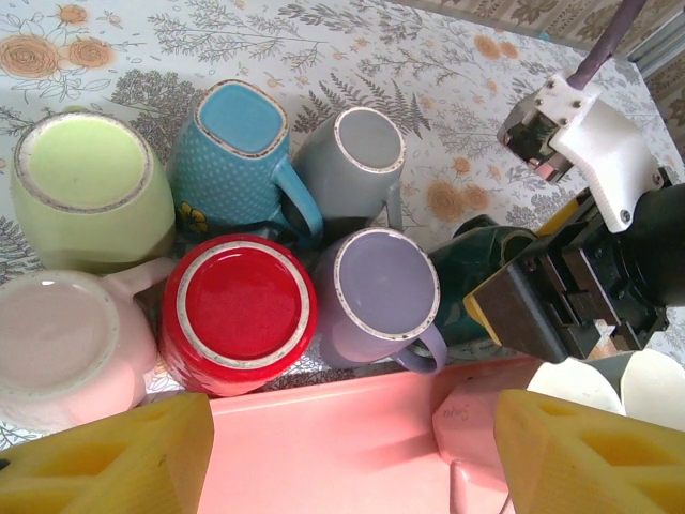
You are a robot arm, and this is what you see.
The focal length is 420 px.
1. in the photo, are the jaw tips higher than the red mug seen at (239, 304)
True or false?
False.
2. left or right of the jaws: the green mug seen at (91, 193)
Left.
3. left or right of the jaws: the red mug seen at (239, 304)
Left.
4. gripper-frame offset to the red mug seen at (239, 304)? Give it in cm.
Left by 5.9 centimeters, down by 4.7 centimeters, forward by 11.8 centimeters.
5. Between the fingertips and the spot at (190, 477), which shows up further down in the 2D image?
The spot at (190, 477).
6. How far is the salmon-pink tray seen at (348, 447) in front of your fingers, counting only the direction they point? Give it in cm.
Around 13.7 centimeters.
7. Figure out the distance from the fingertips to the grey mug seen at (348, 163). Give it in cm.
Around 19.1 centimeters.
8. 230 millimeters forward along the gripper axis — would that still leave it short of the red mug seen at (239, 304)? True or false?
False.
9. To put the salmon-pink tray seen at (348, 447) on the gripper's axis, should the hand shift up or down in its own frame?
Down.
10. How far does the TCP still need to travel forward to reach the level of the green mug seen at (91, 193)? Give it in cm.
Around 11.8 centimeters.
